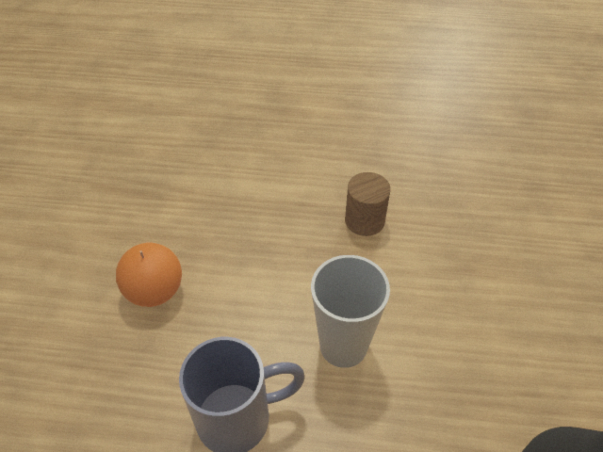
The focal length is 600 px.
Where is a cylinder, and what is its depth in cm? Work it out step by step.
Position in the image: (366, 203)
Edge pixels: (363, 235), (371, 172)
Size in pixels = sqrt((371 - 363)^2 + (235 - 172)^2) = 64 px
Physical size: about 7.5 cm
Depth = focal length * physical size / size in pixels = 600 * 7.5 / 64 = 70.3 cm
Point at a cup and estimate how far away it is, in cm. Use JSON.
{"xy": [348, 298], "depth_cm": 60.1}
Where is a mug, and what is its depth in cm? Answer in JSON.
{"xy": [226, 388], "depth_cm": 59.2}
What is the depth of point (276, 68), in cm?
91.0
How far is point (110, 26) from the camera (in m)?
0.977
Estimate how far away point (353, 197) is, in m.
0.671
